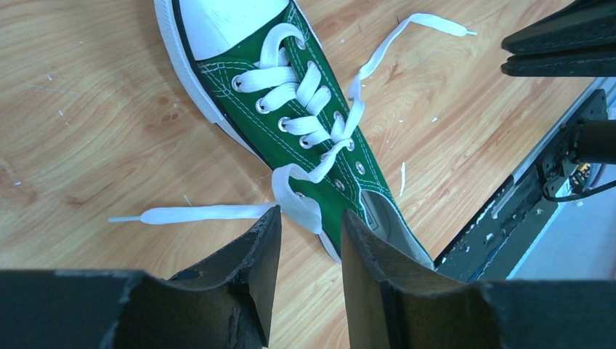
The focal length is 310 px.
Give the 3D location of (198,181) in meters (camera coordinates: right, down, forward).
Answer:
(-0.079, 0.002, 0.215)

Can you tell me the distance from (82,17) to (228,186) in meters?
0.13

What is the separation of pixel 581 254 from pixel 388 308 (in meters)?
0.68

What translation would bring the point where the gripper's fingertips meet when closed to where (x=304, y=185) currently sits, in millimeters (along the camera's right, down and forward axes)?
(-5, -12, 46)

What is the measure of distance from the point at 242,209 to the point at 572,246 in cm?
57.8

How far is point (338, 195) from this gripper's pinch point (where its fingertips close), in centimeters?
5.2

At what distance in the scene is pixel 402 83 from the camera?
0.29 metres

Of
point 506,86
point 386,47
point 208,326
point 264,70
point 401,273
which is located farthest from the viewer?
point 506,86

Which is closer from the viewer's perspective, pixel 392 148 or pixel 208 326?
pixel 208 326

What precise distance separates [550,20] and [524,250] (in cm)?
40.5

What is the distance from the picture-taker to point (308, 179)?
180 mm

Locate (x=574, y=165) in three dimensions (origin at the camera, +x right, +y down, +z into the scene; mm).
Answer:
(391, -19, 466)

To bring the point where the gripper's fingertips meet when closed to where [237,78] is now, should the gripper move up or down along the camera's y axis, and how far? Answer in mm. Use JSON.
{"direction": "up", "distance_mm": 72}

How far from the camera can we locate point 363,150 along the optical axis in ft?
0.69

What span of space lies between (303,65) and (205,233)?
0.435 feet

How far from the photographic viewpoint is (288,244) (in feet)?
0.84

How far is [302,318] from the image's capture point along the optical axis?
27.4 centimetres

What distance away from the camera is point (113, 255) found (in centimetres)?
19.6

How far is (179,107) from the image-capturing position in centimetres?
20.3

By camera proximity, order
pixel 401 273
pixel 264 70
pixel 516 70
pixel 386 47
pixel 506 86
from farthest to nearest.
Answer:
pixel 506 86 > pixel 386 47 > pixel 264 70 > pixel 516 70 > pixel 401 273

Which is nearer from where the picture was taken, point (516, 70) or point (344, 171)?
point (516, 70)

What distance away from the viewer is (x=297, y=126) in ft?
0.61

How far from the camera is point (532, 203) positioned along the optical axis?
0.44 meters

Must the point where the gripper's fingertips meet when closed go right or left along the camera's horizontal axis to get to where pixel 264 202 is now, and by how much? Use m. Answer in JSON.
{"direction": "left", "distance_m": 0.036}

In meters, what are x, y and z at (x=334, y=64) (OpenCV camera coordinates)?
(0.017, -0.092, 0.254)

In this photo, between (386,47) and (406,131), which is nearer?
(386,47)

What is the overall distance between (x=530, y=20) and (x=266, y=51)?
376mm
